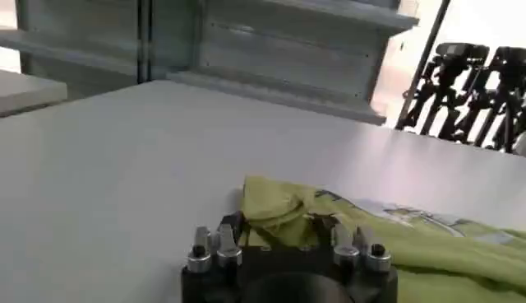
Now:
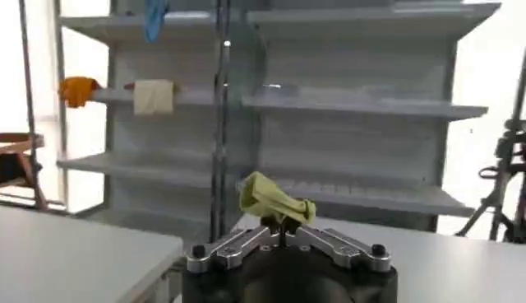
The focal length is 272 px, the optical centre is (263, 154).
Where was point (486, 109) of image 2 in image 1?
[417, 20]
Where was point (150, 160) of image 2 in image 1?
[74, 46]
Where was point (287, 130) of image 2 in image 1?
[230, 29]
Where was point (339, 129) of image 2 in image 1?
[284, 35]
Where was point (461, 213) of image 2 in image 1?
[375, 121]
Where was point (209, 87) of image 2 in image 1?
out of view
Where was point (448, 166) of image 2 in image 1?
[380, 85]
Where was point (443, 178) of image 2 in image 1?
[373, 95]
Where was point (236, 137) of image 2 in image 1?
[168, 24]
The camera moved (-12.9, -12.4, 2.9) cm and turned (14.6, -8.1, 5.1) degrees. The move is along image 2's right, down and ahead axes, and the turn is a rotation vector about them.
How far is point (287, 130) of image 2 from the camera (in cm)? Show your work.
Same point in image 1: (230, 29)
Lens distortion: small
Without the rotation = (230, 29) rotated by (-14.6, 8.1, -5.1) degrees = (263, 108)
Disparity in x = 263 - 287 = -24 px
Pixels from centre = 263 - 263 = 0 px
Depth = (focal length * move right - pixels from centre * move ahead) / disparity = (272 * (-12.9) - 0 * 2.9) / (-24) = (-3508.8 - 0) / (-24) = -3508.8 / (-24) = 146.2 cm
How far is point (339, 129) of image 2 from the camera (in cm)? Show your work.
Same point in image 1: (284, 35)
Lens distortion: small
Without the rotation = (284, 35) rotated by (-14.6, 8.1, -5.1) degrees = (313, 107)
Disparity in x = 313 - 339 = -26 px
Pixels from centre = 313 - 263 = 50 px
Depth = (focal length * move right - pixels from centre * move ahead) / disparity = (272 * (-12.9) - 50 * 2.9) / (-26) = (-3508.8 - 145) / (-26) = -3653.8 / (-26) = 140.5 cm
